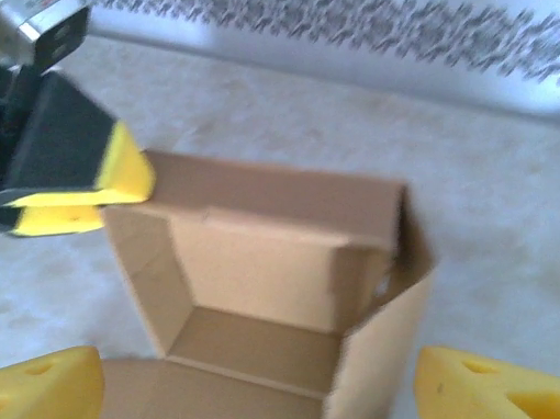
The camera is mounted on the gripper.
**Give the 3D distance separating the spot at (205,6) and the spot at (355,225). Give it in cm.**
54.6 cm

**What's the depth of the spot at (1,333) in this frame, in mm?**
338 mm

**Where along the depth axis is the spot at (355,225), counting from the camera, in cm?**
20.2 cm

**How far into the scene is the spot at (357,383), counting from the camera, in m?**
0.208 m

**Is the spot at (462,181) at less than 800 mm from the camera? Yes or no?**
yes

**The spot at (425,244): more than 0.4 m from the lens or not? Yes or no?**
no

